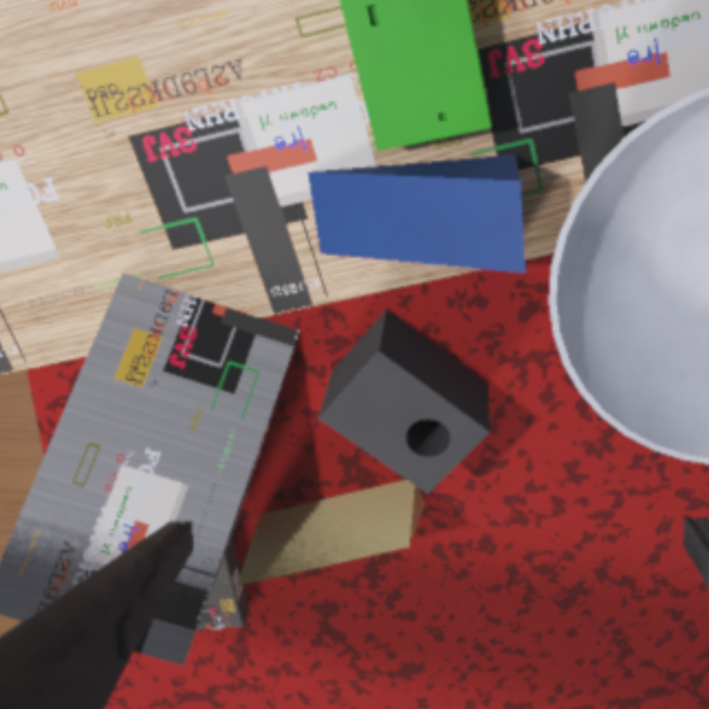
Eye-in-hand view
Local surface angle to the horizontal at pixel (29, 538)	44°
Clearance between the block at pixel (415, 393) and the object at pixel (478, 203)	1.3 inches
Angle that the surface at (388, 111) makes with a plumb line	90°
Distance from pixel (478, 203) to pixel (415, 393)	3.9 inches
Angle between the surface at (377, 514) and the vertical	0°
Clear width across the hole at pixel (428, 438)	0.9 inches
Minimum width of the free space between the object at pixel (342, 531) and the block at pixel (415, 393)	1.0 inches
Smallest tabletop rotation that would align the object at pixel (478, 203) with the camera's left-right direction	8°
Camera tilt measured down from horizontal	62°
